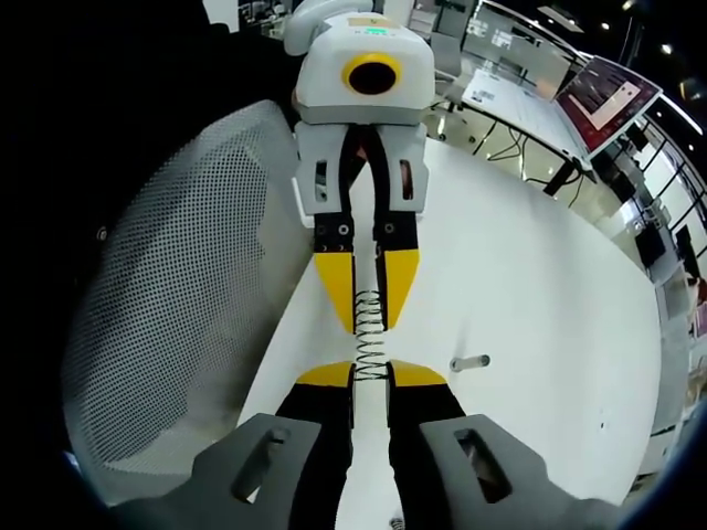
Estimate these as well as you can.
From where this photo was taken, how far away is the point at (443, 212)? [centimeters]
32.8 cm.
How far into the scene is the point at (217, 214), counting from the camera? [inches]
Approximately 6.9 in.
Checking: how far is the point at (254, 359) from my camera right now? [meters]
Looks like 0.251 m.
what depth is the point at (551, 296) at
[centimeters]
The camera is 27.9 cm from the point at (551, 296).
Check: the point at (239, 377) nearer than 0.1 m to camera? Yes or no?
No
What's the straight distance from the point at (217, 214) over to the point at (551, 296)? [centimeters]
It comes to 44.9 cm.
